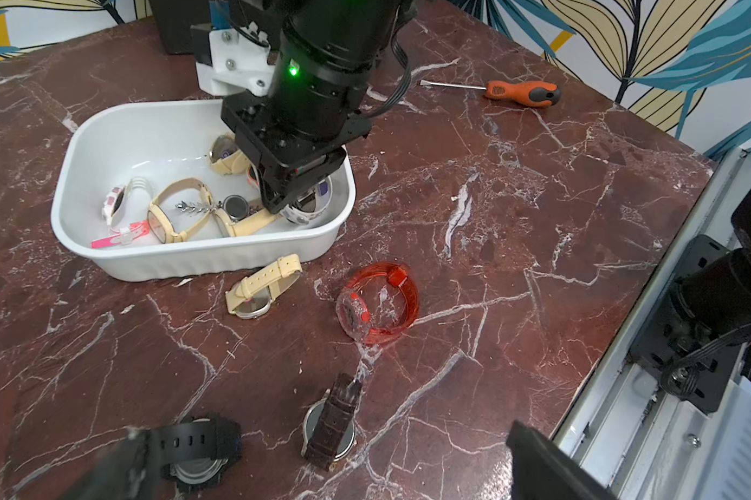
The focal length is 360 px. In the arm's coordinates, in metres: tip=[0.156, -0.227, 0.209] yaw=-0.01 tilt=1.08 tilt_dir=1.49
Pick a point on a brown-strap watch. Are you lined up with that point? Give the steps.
Brown-strap watch: pixel (339, 403)
Spot straight below the gripper: (294, 484)
Gap right in the image ≈ 0.023 m
Gap up in the image ≈ 0.038 m
Image right, in the arm's axes = (cos(yaw), sin(yaw)) = (cos(-0.01), sin(-0.01)) = (1.000, -0.010)
Image up, in the arm's axes = (-sin(yaw), cos(yaw)) = (0.010, 1.000)
Move = gap right × image right + gap up × image up = 0.023 × (1.000, -0.010) + 0.038 × (0.010, 1.000) = (0.023, 0.038) m
Goal = tip + move = (0.156, -0.227) + (0.023, 0.038) = (0.179, -0.189) m
Length of the move = √(0.023² + 0.038²) = 0.044 m
Lined up (within 0.02 m)? 0.044 ≥ 0.02, so no
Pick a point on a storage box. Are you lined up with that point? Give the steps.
Storage box: pixel (206, 263)
Spot straight below the gripper: (294, 484)
Gap right in the image ≈ -0.086 m
Gap up in the image ≈ 0.151 m
Image right, in the arm's axes = (cos(yaw), sin(yaw)) = (cos(-0.01), sin(-0.01)) = (1.000, -0.010)
Image up, in the arm's axes = (-sin(yaw), cos(yaw)) = (0.010, 1.000)
Move = gap right × image right + gap up × image up = -0.086 × (1.000, -0.010) + 0.151 × (0.010, 1.000) = (-0.084, 0.152) m
Goal = tip + move = (0.156, -0.227) + (-0.084, 0.152) = (0.072, -0.075) m
Length of the move = √((-0.084)² + 0.152²) = 0.174 m
Lined up (within 0.02 m)? 0.174 ≥ 0.02, so no
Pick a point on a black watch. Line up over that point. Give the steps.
Black watch: pixel (200, 443)
Spot straight below the gripper: (294, 484)
Gap right in the image ≈ -0.060 m
Gap up in the image ≈ 0.017 m
Image right, in the arm's axes = (cos(yaw), sin(yaw)) = (cos(-0.01), sin(-0.01)) = (1.000, -0.010)
Image up, in the arm's axes = (-sin(yaw), cos(yaw)) = (0.010, 1.000)
Move = gap right × image right + gap up × image up = -0.060 × (1.000, -0.010) + 0.017 × (0.010, 1.000) = (-0.060, 0.018) m
Goal = tip + move = (0.156, -0.227) + (-0.060, 0.018) = (0.096, -0.209) m
Length of the move = √((-0.060)² + 0.018²) = 0.063 m
Lined up before moving (within 0.02 m)? 0.063 ≥ 0.02, so no
